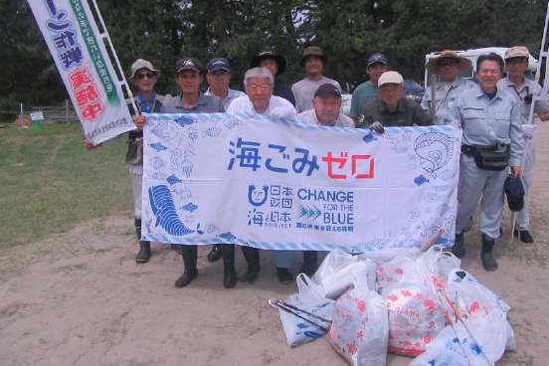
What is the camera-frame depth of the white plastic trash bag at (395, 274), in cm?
324.8
